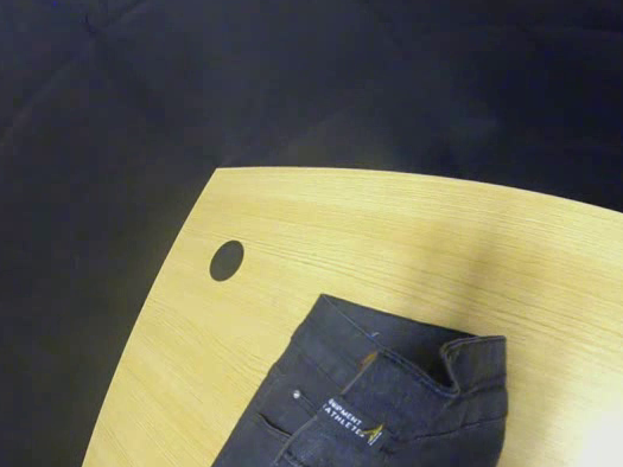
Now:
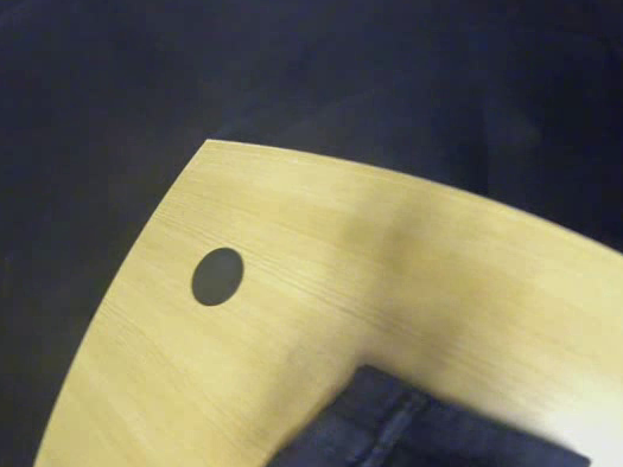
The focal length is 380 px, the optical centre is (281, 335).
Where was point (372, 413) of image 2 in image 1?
[338, 332]
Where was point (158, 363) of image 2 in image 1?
[190, 329]
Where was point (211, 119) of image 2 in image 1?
[218, 150]
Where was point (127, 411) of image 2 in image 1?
[167, 371]
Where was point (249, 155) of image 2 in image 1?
[250, 175]
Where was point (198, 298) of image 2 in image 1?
[214, 277]
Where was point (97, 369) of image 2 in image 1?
[145, 345]
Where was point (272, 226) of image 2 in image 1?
[268, 221]
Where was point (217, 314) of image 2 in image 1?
[228, 286]
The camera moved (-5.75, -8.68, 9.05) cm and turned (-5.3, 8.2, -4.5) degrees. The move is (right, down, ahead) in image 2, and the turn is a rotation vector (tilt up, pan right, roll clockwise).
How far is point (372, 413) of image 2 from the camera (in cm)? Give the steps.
In image 1: (338, 332)
Lens distortion: too large to triangulate
Depth by eye ≈ 22.2 cm
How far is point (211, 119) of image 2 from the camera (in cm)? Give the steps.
In image 1: (218, 150)
Lens distortion: too large to triangulate
Depth by eye ≈ 36.3 cm
